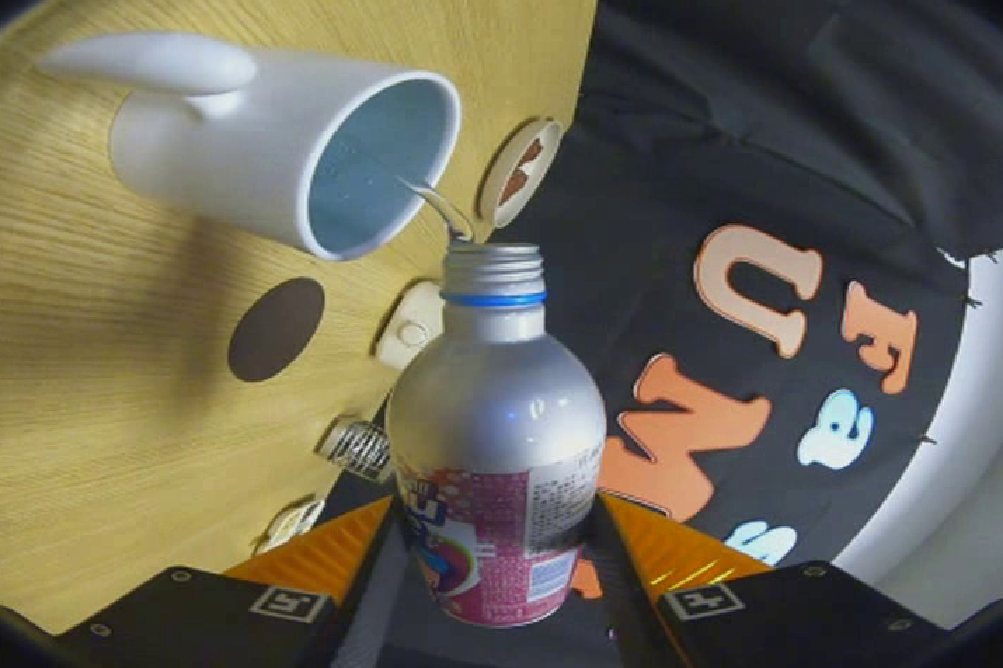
I'm wondering whether the bottle at <494, 414> is less wide than 1.1 inches. Write 1 for yes and 0 for no.
Answer:
0
